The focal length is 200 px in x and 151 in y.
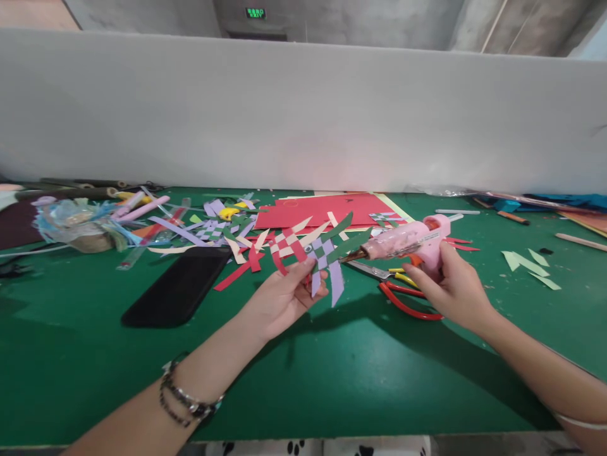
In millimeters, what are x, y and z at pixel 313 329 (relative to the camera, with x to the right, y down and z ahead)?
(14, 168, 254)

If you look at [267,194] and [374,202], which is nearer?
[374,202]

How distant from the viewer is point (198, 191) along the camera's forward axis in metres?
0.637

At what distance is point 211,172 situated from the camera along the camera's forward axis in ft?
2.405

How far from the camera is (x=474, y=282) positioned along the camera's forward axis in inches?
6.78

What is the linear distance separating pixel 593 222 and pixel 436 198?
15.54 inches

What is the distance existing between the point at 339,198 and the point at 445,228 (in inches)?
16.49

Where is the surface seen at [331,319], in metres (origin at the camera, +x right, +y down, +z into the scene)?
(0.038, 0.160, 0.263)

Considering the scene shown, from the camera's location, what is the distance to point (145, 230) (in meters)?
0.459

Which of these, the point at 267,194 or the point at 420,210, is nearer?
the point at 420,210

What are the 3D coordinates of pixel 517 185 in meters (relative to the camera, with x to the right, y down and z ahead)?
(0.658, -0.173, 0.528)

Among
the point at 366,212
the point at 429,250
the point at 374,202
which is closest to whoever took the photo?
the point at 429,250

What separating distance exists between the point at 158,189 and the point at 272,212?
1.244 feet

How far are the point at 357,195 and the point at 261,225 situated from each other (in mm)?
320

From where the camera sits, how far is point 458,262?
7.05 inches

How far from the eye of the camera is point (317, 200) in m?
0.578

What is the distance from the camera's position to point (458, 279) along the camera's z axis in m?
0.175

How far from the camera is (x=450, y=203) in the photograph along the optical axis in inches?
21.06

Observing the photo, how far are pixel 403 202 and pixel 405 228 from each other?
0.447m

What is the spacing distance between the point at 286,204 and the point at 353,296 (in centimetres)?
36.7

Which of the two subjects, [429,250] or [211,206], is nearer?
[429,250]

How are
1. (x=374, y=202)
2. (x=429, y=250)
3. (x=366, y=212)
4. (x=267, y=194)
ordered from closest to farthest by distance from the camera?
(x=429, y=250)
(x=366, y=212)
(x=374, y=202)
(x=267, y=194)

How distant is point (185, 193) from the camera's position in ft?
2.084
